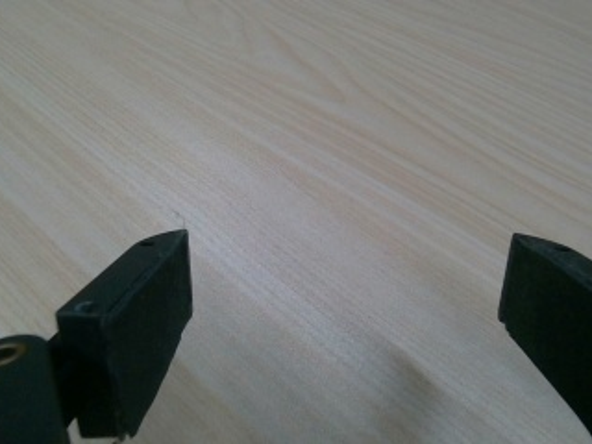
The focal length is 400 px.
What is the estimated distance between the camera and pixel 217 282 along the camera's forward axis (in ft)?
0.424

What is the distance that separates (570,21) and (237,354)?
30.7cm

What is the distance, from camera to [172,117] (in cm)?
17.0

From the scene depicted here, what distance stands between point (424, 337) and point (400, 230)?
41mm

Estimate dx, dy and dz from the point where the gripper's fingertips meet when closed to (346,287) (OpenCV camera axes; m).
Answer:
(0.005, 0.013, 0.021)

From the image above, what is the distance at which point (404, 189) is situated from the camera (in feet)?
0.526

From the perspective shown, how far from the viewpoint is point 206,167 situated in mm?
156

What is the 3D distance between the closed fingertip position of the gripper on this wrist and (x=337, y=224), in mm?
36

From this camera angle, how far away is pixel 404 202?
0.157 m

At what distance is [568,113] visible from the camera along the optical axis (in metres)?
0.204

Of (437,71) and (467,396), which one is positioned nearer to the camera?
(467,396)

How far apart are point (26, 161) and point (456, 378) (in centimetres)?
16.5

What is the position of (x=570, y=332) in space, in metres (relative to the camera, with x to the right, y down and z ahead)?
(0.052, 0.021, 0.075)

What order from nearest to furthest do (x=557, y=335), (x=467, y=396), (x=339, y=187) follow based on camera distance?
(x=557, y=335) < (x=467, y=396) < (x=339, y=187)

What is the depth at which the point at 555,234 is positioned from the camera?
15.6 centimetres

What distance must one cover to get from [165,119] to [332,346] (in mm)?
114

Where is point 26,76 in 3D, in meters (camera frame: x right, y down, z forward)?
(-0.116, -0.062, 0.174)

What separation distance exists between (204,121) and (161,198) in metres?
0.044

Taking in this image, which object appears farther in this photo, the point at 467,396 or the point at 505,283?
the point at 467,396

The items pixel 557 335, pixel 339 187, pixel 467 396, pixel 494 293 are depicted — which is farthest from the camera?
pixel 339 187

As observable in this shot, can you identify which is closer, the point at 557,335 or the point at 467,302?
the point at 557,335

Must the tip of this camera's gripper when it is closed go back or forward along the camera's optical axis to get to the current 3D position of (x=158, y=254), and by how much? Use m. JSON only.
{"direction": "back", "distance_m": 0.032}

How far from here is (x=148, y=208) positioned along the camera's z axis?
0.467 ft

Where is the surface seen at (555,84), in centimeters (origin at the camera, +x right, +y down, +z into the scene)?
(14.5, -7.7, 21.9)

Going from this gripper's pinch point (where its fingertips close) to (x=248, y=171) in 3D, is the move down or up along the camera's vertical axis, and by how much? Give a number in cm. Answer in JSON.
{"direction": "up", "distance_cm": 2.8}

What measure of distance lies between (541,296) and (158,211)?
118mm

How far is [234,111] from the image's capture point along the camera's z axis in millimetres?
176
